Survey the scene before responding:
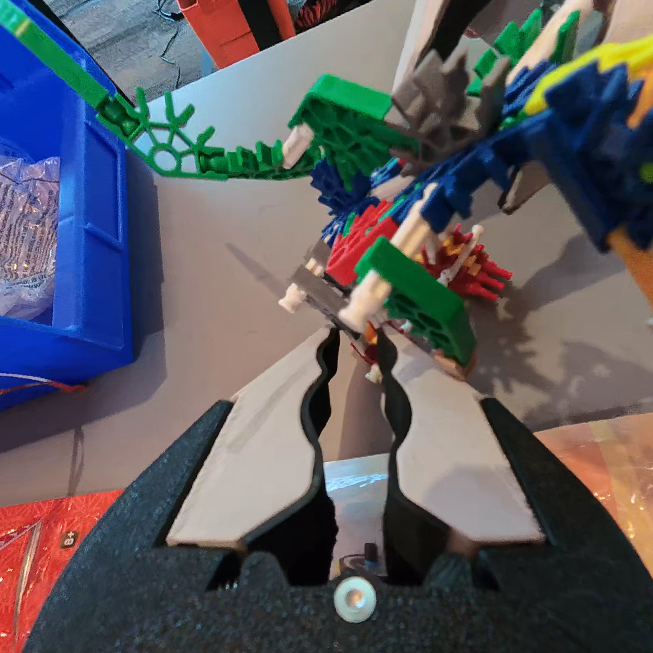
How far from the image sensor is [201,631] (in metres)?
0.045

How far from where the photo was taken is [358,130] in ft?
0.308

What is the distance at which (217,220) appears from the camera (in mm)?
249

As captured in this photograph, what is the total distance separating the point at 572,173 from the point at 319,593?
0.076m

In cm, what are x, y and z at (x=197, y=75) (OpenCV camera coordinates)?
(-50.1, -98.8, 166.2)

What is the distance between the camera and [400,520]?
66mm

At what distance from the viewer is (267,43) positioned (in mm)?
1327

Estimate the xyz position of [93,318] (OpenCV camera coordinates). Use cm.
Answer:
(-10.9, -0.1, 18.7)

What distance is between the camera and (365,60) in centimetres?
26.0

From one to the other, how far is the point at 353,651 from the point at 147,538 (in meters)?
0.040

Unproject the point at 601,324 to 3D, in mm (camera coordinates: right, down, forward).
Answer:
(121, 0, 147)

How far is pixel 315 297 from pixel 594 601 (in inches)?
3.39

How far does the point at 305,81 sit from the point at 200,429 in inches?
10.39

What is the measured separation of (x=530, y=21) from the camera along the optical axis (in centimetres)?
9.0

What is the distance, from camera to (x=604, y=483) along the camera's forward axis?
4.55 inches

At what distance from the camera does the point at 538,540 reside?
0.181ft

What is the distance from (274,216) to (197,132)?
10.7 cm
